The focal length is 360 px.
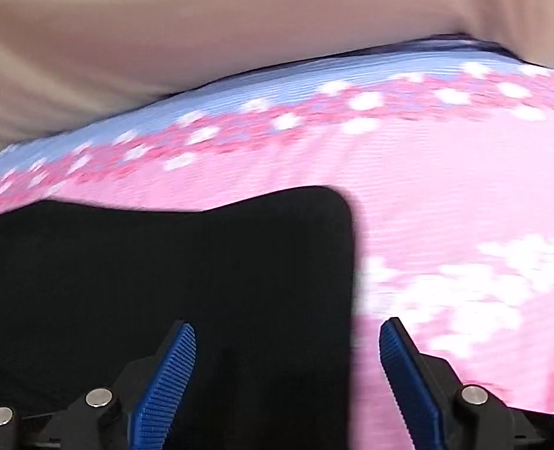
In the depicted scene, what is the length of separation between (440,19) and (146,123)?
15.57 inches

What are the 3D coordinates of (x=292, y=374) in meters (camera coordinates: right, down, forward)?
(0.006, 0.064, 0.147)

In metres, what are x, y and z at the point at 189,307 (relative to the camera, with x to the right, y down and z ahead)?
(-0.046, 0.043, 0.183)

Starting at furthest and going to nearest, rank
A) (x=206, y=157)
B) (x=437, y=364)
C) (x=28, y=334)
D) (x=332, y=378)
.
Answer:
1. (x=206, y=157)
2. (x=28, y=334)
3. (x=332, y=378)
4. (x=437, y=364)

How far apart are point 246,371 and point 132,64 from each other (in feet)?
1.38

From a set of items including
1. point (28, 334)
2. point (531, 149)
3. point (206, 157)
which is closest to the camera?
point (28, 334)

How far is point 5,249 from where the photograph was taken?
269mm

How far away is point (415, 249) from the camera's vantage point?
0.19m

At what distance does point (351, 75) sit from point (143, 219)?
286mm

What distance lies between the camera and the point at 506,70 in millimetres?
337

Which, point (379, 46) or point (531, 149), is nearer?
point (531, 149)

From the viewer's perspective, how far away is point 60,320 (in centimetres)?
19.5

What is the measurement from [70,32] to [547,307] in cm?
53.3

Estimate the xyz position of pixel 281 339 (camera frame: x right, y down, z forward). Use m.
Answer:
(0.002, 0.052, 0.160)

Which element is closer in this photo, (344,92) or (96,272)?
(96,272)

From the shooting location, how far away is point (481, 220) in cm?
19.6

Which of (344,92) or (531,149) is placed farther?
(344,92)

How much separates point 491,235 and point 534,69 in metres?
0.30

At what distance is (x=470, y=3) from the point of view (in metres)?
0.32

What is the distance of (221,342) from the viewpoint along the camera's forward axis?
16.5 centimetres

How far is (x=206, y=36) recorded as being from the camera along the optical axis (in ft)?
1.24

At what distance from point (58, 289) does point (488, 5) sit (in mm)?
500

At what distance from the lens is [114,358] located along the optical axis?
0.17 m
